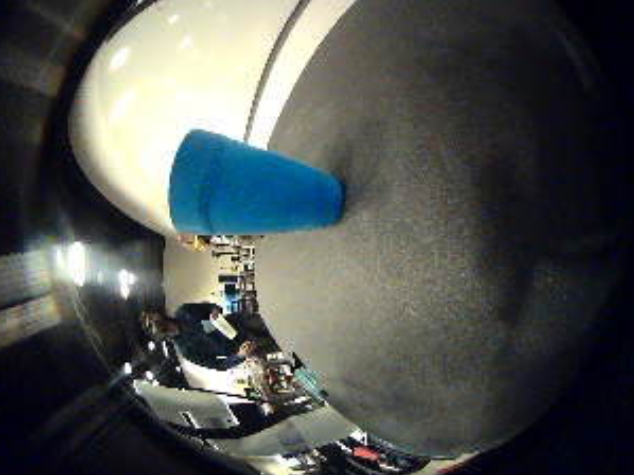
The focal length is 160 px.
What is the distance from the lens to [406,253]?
0.306ft

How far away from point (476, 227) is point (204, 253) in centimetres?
611.0

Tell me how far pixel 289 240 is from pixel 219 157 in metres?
0.218

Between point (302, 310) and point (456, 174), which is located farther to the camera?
point (302, 310)

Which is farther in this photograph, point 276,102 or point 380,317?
point 276,102

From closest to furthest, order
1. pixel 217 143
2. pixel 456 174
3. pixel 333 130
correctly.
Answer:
1. pixel 456 174
2. pixel 217 143
3. pixel 333 130

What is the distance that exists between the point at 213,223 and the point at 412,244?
5.16 inches

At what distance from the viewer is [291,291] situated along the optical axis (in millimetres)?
281

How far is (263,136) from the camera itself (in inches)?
33.40

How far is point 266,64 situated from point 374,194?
0.755 m

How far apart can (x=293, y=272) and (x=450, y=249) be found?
0.237 metres

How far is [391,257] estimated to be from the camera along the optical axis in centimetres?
10.4

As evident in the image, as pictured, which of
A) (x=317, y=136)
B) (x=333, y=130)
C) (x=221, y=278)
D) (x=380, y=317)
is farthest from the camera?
(x=221, y=278)

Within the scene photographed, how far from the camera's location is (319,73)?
248mm

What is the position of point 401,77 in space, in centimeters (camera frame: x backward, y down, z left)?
(-7.7, -13.7, -7.1)

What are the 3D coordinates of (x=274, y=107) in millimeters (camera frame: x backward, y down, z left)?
(-622, -646, 249)

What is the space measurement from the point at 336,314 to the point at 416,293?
0.097 metres

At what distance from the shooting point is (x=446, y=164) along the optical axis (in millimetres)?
64

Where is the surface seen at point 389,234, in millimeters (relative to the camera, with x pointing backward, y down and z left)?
(-105, -1, -51)

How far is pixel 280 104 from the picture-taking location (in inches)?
24.00

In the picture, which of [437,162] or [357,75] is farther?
[357,75]

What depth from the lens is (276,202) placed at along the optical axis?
0.360 feet

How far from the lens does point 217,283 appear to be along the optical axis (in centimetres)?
472.4
